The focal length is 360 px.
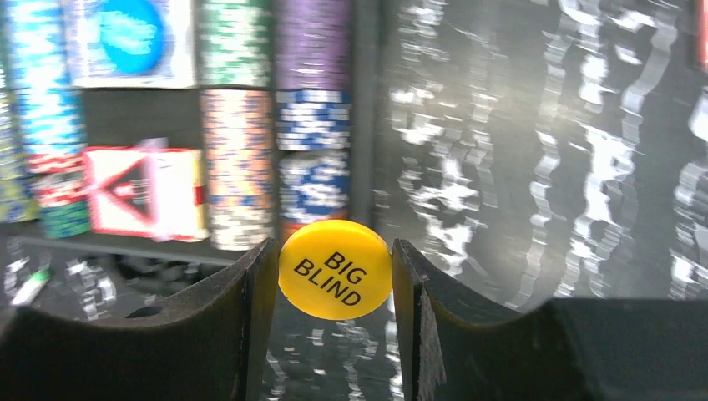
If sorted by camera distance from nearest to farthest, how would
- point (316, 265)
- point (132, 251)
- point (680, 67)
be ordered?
point (316, 265) → point (680, 67) → point (132, 251)

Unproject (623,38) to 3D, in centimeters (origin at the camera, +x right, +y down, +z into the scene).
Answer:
(17.3, -10.7, 23.0)

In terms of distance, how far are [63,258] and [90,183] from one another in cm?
16.2

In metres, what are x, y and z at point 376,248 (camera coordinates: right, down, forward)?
(0.008, 0.017, 0.143)

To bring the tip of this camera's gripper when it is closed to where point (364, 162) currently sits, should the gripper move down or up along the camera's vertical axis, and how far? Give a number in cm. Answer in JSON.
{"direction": "up", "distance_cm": 4.5}

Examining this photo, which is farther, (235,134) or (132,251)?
(132,251)

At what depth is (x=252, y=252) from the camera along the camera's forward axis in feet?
0.41

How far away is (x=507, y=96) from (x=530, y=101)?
16 millimetres

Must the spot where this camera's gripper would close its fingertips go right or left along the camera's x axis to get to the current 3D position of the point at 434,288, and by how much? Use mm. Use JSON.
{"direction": "right", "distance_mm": 28}

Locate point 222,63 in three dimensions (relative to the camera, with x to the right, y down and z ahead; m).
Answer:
(-0.081, -0.086, 0.219)

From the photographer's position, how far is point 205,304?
79mm

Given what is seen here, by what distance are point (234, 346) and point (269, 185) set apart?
0.554 ft

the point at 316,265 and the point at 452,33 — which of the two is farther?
the point at 452,33

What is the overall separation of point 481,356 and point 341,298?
107mm

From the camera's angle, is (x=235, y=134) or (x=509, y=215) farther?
(x=509, y=215)

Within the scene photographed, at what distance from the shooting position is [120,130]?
10.36 inches

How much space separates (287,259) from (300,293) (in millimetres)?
17

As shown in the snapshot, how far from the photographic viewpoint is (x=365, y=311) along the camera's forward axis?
0.16m

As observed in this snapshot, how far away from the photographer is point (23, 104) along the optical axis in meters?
0.26

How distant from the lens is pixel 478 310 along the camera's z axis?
0.242 feet

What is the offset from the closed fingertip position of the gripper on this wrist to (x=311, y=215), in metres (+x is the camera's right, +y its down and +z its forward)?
(-0.019, -0.010, 0.081)

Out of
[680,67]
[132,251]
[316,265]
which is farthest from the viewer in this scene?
[132,251]

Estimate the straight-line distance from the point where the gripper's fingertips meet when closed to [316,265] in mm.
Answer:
11

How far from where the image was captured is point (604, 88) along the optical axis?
0.24 m

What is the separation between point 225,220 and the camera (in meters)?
0.24

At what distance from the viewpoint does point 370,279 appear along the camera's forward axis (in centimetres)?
14.9

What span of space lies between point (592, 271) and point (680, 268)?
54mm
